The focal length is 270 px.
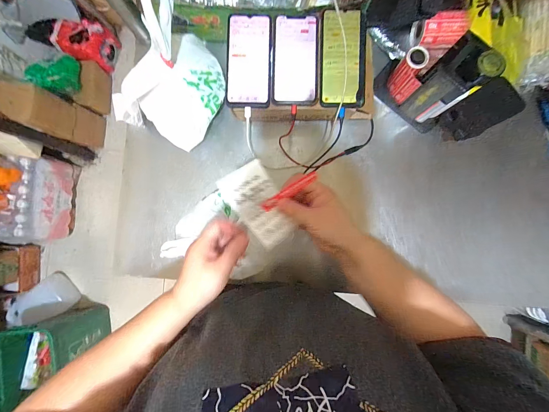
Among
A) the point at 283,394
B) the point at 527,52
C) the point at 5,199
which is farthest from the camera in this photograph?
the point at 5,199

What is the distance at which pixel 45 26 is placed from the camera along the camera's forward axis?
111.8 centimetres

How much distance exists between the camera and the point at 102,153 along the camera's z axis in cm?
133.1

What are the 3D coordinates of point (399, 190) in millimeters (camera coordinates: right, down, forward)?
(256, -31, 542)

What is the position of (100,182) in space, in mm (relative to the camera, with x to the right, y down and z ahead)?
(-882, -118, 1347)

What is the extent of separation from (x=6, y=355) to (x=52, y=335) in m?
0.134

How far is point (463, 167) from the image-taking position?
1.816 feet

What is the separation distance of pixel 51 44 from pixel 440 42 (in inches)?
58.88

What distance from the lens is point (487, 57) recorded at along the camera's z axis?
1.259 ft

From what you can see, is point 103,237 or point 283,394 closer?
point 283,394

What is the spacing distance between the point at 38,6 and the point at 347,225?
5.023 feet

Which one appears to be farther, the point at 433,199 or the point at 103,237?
the point at 103,237

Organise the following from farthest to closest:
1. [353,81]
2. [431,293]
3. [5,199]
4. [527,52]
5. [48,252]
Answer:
[48,252] → [5,199] → [527,52] → [353,81] → [431,293]

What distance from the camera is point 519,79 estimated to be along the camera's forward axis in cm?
53.4

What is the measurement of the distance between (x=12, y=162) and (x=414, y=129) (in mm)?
1409

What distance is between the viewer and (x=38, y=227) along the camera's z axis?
111.5 cm

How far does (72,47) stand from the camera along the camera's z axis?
1184mm

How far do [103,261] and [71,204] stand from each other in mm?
336

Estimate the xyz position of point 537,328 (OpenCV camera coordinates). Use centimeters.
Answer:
(138.6, 64.7, 139.7)

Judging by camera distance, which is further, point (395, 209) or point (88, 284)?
point (88, 284)

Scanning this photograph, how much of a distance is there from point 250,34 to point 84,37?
1.193 m

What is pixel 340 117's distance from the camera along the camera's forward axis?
0.460m

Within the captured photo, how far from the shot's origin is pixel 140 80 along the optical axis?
0.475 m
